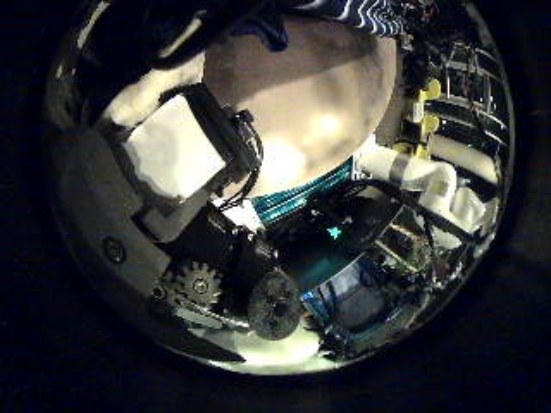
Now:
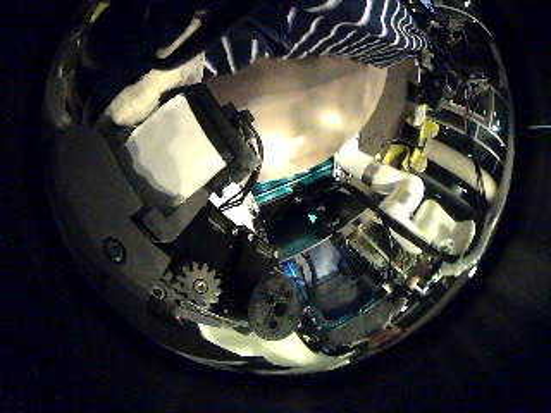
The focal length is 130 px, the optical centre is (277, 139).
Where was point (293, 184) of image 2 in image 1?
[306, 195]
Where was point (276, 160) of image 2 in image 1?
[288, 161]
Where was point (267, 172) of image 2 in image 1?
[276, 180]
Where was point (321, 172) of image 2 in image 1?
[338, 177]
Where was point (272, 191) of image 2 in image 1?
[281, 205]
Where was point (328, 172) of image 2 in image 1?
[346, 176]
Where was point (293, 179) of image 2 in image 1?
[306, 189]
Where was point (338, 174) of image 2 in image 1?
[357, 176]
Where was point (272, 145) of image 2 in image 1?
[282, 137]
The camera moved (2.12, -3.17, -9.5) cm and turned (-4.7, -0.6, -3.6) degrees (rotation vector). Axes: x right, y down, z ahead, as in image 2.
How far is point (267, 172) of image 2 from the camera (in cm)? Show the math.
Same point in image 1: (276, 180)
Lens distortion: small
Without the rotation = (276, 180) rotated by (4.7, 0.6, 3.6) degrees = (275, 168)
Shift in x = 275 - 267 = 8 px, too small to triangulate
Depth ≈ 30.7 cm
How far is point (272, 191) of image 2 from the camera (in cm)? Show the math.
Same point in image 1: (281, 205)
Lens distortion: small
Without the rotation = (281, 205) rotated by (4.7, 0.6, 3.6) degrees = (279, 192)
Shift in x = 279 - 272 = 7 px, too small to triangulate
Depth ≈ 41.7 cm
